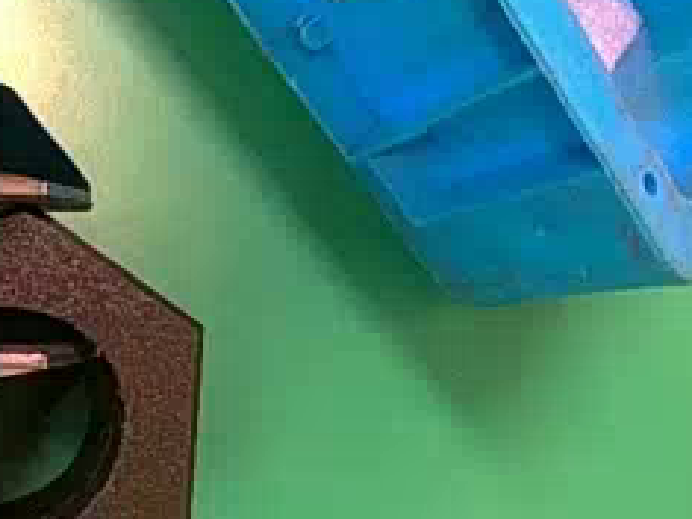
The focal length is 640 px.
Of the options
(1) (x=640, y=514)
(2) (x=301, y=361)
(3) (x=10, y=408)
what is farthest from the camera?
(1) (x=640, y=514)

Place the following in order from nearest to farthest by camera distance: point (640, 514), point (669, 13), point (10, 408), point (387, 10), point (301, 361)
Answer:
point (10, 408) < point (387, 10) < point (301, 361) < point (640, 514) < point (669, 13)

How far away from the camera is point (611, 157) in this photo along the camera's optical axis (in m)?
0.168

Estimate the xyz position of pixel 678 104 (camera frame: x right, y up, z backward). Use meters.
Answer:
(0.132, 0.062, -0.253)

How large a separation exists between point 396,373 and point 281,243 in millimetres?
68

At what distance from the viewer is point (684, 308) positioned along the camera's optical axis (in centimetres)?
36.0

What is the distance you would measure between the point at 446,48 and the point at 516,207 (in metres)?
0.054

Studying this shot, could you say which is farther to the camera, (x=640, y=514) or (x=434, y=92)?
(x=640, y=514)

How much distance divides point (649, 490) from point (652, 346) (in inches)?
2.94

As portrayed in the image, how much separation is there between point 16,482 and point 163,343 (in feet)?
0.217

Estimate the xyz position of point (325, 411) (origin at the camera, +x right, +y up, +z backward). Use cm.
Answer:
(-0.7, -5.5, -22.9)

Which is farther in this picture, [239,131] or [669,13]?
[669,13]

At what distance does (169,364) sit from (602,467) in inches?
9.31

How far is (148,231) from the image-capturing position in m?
0.204

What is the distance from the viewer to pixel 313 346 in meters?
0.230

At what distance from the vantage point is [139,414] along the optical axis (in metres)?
0.150

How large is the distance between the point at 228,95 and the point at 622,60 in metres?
0.218

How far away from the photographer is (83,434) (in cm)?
18.4

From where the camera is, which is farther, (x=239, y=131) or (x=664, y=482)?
(x=664, y=482)

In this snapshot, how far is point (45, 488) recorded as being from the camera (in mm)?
172

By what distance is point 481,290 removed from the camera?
0.241 metres

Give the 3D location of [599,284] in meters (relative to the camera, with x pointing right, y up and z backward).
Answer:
(0.081, -0.008, -0.204)

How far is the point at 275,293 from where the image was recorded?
22.5 cm
